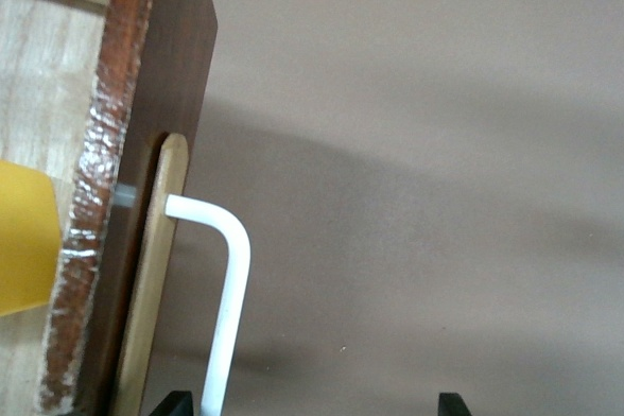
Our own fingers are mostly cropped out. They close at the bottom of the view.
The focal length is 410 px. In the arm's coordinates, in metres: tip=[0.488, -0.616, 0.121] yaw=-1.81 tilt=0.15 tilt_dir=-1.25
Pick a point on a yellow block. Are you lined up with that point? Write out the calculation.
Yellow block: pixel (29, 218)
Spot straight below the gripper: (305, 345)
Error right in the picture ≈ -0.116 m
Error up in the picture ≈ 0.082 m
Picture right, in the arm's axes = (cos(yaw), sin(yaw)) = (cos(-1.81), sin(-1.81)) = (-0.237, -0.972)
Picture up, in the arm's axes = (-sin(yaw), cos(yaw)) = (0.972, -0.237)
Move = error right · picture right + error up · picture up = -0.116 · (-0.237, -0.972) + 0.082 · (0.972, -0.237) = (0.107, 0.093) m
New position = tip + move = (0.488, -0.616) + (0.107, 0.093) = (0.595, -0.523) m
Distance to move = √(0.107² + 0.093²) = 0.142 m
Lined up (within 0.02 m)? 0.142 ≥ 0.02, so no
